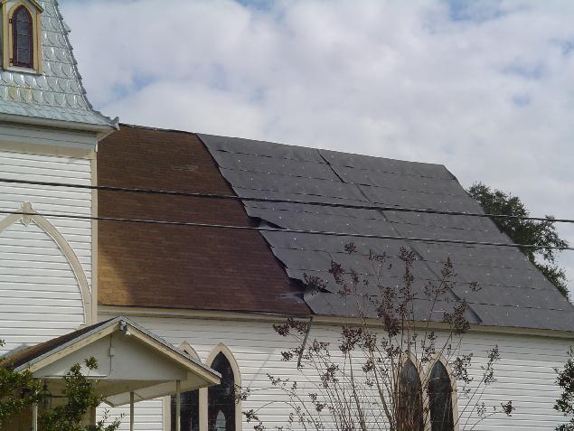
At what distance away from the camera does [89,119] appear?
68.9 ft

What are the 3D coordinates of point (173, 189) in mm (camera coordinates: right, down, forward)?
(-2882, -663, 26156)

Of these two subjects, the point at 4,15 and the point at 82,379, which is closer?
the point at 82,379

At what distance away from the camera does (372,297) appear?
2481 centimetres

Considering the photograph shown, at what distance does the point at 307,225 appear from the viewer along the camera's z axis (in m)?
27.1

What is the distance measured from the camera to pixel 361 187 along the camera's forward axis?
98.8ft

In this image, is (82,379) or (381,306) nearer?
(82,379)

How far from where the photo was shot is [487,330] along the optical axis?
1036 inches

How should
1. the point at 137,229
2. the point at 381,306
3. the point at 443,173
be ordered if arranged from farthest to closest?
the point at 443,173 > the point at 137,229 > the point at 381,306

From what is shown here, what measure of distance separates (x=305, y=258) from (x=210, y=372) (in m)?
8.67

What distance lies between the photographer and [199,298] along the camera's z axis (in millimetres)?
22469

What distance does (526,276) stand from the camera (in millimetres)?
29438

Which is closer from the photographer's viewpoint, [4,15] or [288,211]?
[4,15]

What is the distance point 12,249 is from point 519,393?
13.8 metres

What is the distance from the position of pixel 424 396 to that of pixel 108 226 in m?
8.02

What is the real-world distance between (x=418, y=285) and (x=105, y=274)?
8.54m

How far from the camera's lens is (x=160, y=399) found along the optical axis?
21.7 metres

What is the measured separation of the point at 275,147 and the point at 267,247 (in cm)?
540

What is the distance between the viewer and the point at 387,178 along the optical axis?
103 feet

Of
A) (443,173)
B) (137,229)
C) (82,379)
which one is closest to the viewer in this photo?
(82,379)

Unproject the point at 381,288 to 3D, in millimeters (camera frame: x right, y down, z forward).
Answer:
(1975, 1538, 21719)

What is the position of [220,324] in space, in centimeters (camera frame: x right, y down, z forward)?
(-147, 240, 2266)

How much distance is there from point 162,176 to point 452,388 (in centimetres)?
910
